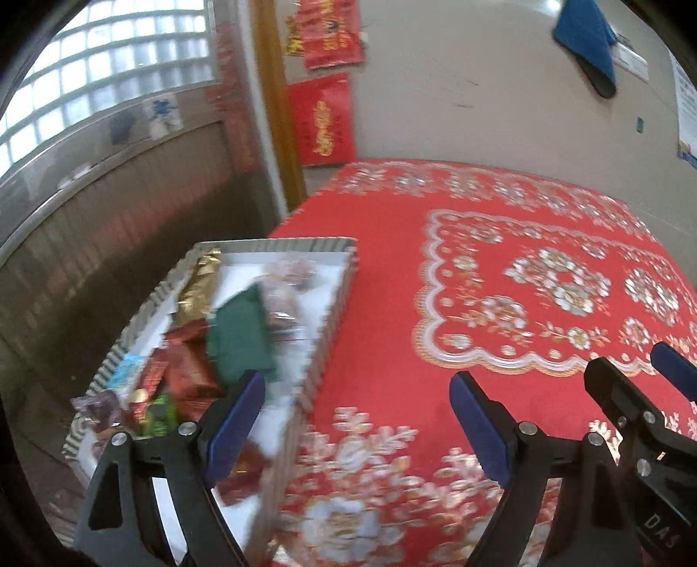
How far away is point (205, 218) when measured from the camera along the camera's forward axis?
48.3 centimetres

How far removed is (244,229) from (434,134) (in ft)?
1.76

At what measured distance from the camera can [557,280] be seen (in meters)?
0.25

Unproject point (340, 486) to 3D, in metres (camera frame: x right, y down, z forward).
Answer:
(-0.009, 0.119, 0.140)

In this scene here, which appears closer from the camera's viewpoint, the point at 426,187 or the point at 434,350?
the point at 434,350

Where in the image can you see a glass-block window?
(109, 65)

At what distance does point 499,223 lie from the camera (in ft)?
1.14

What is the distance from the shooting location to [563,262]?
0.27 metres

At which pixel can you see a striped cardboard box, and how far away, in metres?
(324, 331), 0.195 metres

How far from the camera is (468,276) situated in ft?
0.88

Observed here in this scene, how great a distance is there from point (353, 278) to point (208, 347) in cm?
15.5

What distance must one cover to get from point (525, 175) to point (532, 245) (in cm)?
36.9

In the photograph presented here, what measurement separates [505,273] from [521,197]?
0.28m

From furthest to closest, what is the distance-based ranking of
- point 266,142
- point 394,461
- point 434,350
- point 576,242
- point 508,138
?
point 266,142 → point 508,138 → point 576,242 → point 434,350 → point 394,461

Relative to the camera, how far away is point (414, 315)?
0.24 m

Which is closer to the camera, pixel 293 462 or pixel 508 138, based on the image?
pixel 293 462

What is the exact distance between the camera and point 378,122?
0.57 metres

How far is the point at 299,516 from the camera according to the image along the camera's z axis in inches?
4.96

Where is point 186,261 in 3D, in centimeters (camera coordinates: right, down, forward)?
(-22.1, -5.1, 29.8)
